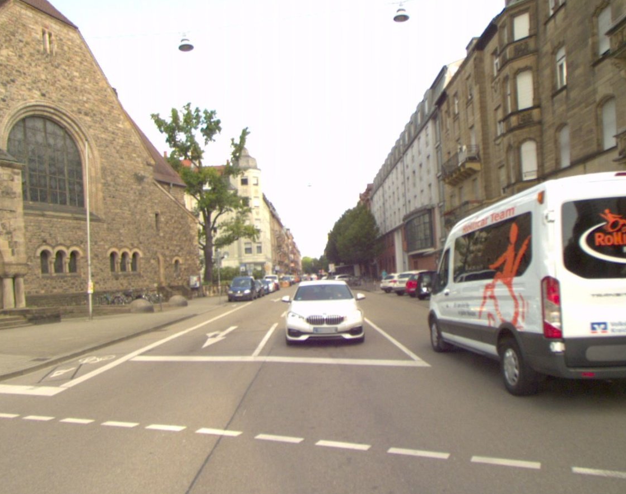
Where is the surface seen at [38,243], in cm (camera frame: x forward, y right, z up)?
(2994, -1602, 11)

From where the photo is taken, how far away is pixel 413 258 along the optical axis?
197ft

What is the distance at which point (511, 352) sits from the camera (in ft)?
19.5

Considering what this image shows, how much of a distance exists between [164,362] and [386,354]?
15.7ft

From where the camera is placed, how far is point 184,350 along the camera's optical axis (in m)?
12.8

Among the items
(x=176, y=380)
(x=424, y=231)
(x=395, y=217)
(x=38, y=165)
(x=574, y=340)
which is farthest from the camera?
(x=395, y=217)

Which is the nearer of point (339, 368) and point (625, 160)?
point (339, 368)

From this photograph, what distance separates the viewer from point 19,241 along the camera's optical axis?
21.3 metres

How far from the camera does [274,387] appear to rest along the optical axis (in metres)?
7.76

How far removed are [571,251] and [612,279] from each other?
409mm

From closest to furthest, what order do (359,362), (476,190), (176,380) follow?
(176,380) < (359,362) < (476,190)

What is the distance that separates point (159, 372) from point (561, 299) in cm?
763

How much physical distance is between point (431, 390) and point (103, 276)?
102 feet

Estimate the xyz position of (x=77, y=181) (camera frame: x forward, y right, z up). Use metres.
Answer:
(33.84, -15.41, 4.20)

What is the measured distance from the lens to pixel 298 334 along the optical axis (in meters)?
10.8

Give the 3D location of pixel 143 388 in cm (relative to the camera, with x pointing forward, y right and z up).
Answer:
(846, -286, -241)

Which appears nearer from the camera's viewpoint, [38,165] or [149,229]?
[38,165]

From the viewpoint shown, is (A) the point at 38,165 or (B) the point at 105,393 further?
(A) the point at 38,165

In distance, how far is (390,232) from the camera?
7723 centimetres

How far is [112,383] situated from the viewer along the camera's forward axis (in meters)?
9.12

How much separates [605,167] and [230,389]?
18.7 meters

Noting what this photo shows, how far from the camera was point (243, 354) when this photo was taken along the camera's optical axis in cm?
1142

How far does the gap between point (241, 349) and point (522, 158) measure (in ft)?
65.8
